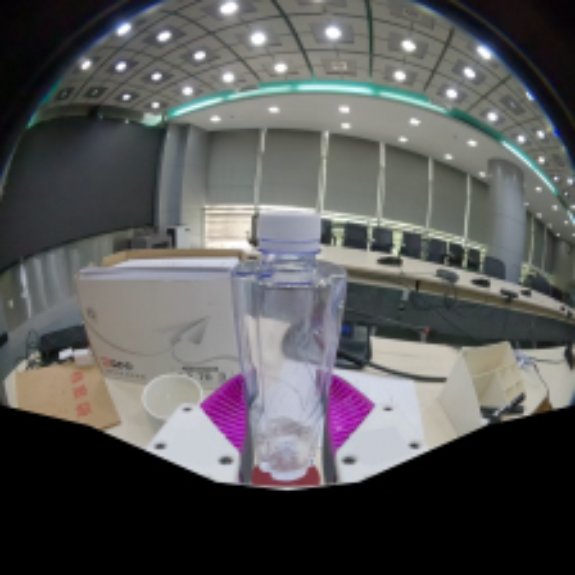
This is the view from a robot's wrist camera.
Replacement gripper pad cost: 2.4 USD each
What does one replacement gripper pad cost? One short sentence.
One replacement gripper pad costs 2.4 USD.

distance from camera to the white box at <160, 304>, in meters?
0.28 m, roughly.

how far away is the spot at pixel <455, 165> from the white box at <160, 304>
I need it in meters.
About 6.37 m, straight-line.

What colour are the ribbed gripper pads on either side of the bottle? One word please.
Purple

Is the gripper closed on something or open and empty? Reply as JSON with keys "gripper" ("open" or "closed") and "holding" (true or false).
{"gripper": "closed", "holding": true}

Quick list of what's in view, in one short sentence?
There's a clear plastic bottle, a white box, a white cup, a brown cardboard piece, a desktop organiser, and a long table with chairs in the background.

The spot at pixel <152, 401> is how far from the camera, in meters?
0.22 m, roughly.

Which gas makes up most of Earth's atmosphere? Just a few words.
Nitrogen, about 78%

